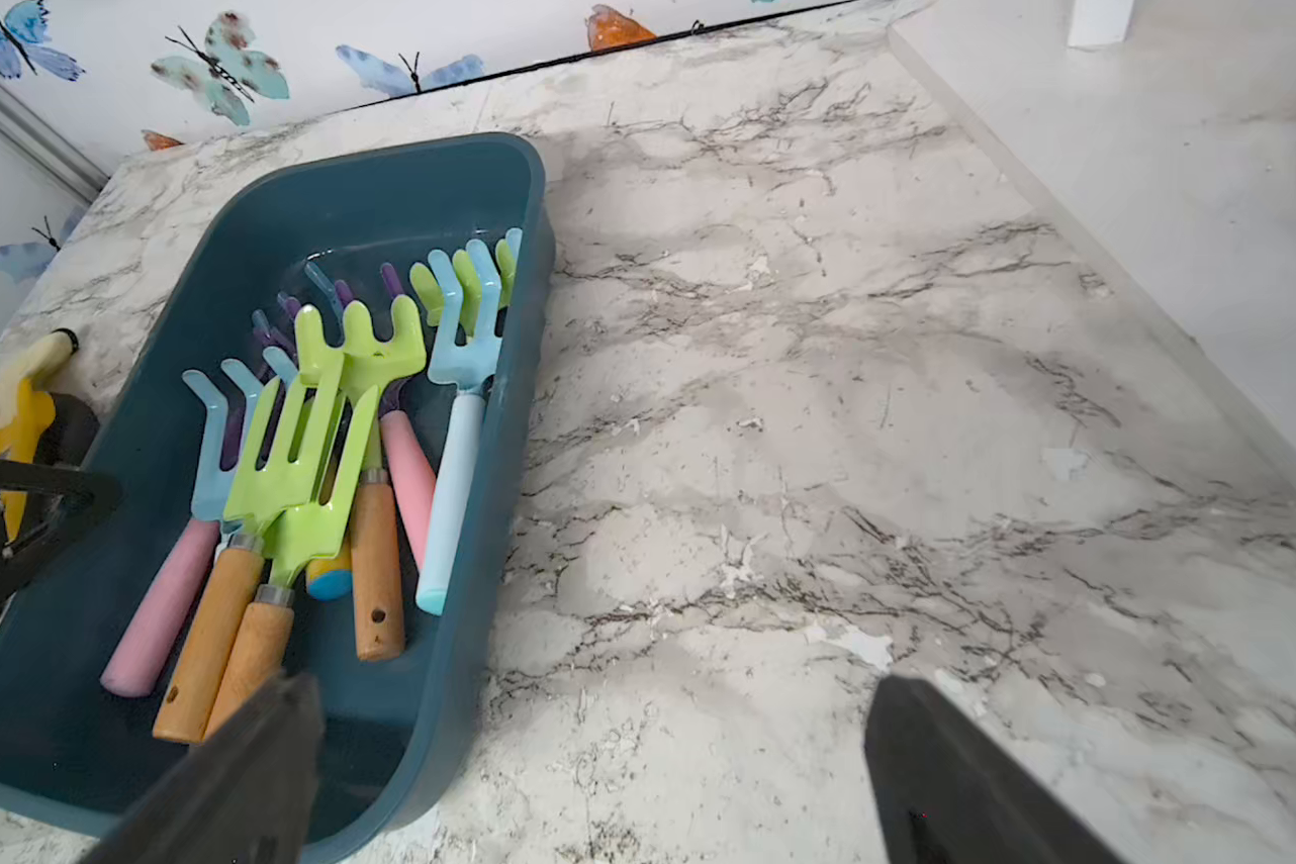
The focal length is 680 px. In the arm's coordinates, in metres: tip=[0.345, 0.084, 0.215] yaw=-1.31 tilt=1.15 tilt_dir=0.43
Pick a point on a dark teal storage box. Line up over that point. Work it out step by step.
Dark teal storage box: pixel (60, 749)
Spot straight below the gripper: (773, 835)
Error right in the picture: about -0.317 m
Error up in the picture: about 0.030 m
Picture right, in the arm's axes = (cos(yaw), sin(yaw)) = (cos(-1.31), sin(-1.31)) = (0.258, -0.966)
Picture up, in the arm's axes = (-sin(yaw), cos(yaw)) = (0.966, 0.258)
Move = error right * picture right + error up * picture up = -0.317 * (0.258, -0.966) + 0.030 * (0.966, 0.258) = (-0.053, 0.314) m
Target = tip + move = (0.345, 0.084) + (-0.053, 0.314) = (0.292, 0.398) m
Length of the move = sqrt((-0.053)^2 + 0.314^2) = 0.318 m
Lined up already (within 0.02 m)? 0.318 >= 0.02, so no
